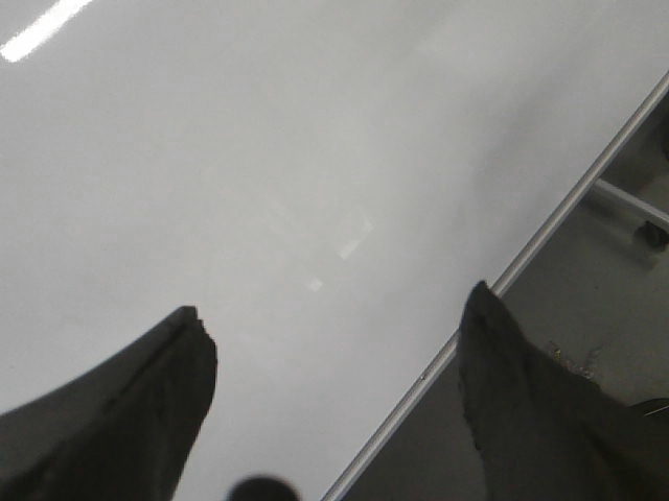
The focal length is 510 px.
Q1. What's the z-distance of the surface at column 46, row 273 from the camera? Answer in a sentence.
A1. The surface at column 46, row 273 appears at a camera distance of 27.8 centimeters.

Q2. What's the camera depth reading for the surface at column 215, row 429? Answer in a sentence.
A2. The range from the camera to the surface at column 215, row 429 is 35.7 centimeters.

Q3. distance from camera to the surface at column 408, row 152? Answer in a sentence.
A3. The range from the camera to the surface at column 408, row 152 is 38.6 centimeters.

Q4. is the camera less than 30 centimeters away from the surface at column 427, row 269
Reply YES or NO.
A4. NO

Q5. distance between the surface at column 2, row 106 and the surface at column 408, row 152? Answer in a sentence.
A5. Measured point to point, the surface at column 2, row 106 and the surface at column 408, row 152 are 25.5 centimeters apart.

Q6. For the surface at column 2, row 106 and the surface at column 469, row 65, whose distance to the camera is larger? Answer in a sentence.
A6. Checking the surface at column 2, row 106 against the surface at column 469, row 65, the farther from the camera turns out to be the surface at column 469, row 65.

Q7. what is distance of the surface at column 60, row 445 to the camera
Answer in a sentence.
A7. The camera is separated from the surface at column 60, row 445 by 6.4 centimeters.

